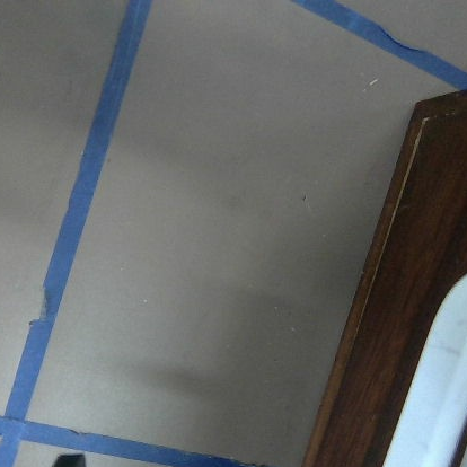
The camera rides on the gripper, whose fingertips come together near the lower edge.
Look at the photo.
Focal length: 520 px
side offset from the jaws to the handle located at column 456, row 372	Right by 0.057 m
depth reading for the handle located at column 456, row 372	0.143 m
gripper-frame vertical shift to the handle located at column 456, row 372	Up by 0.032 m
